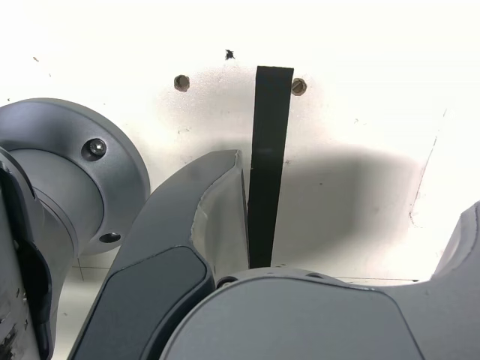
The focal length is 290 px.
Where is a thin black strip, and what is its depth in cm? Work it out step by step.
Location: (268, 161)
Opposite edges: (251, 165), (282, 169)
Apparent size = sqrt((282 - 251)^2 + (169 - 165)^2) = 31 px
Actual size ≈ 1.9 cm
Depth = focal length * actual size / apparent size = 290 * 1.9 / 31 = 17.8 cm
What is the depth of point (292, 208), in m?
0.198
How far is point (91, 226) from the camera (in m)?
0.160
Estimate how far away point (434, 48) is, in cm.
15.4
